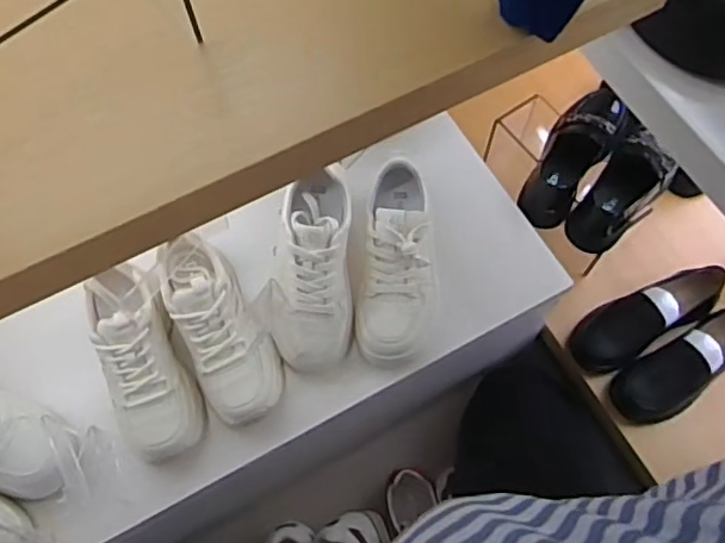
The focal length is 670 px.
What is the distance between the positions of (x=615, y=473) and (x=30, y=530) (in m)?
0.709

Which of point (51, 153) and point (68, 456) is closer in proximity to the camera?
point (51, 153)

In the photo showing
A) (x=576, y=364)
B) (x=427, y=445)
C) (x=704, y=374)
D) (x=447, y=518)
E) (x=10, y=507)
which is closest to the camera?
(x=447, y=518)

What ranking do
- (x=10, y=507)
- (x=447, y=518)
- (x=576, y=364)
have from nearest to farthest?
(x=447, y=518) < (x=10, y=507) < (x=576, y=364)

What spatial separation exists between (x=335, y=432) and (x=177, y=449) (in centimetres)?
39.5

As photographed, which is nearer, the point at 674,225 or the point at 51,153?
the point at 51,153

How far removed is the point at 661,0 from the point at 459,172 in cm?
38.9

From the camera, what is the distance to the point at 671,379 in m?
0.851

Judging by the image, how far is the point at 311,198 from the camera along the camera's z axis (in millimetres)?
749

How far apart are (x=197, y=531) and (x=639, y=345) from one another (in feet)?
2.231

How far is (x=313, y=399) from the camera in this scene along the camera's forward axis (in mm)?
790

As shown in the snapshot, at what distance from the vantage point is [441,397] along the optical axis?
1.066m

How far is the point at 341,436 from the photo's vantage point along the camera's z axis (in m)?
1.078

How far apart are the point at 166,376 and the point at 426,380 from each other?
1.548 ft

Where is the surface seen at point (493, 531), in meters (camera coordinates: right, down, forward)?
(0.069, 0.138, 0.354)

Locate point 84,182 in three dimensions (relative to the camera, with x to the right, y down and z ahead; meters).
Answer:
(-0.169, -0.054, 0.408)

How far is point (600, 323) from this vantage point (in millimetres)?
932

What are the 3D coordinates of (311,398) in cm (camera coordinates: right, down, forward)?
(-6.0, 15.0, 79.1)

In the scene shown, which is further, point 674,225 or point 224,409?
point 674,225

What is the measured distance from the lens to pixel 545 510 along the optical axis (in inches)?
13.87

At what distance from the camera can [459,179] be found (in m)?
0.823

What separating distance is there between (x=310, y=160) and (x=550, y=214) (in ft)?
1.742

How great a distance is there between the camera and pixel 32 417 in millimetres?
712
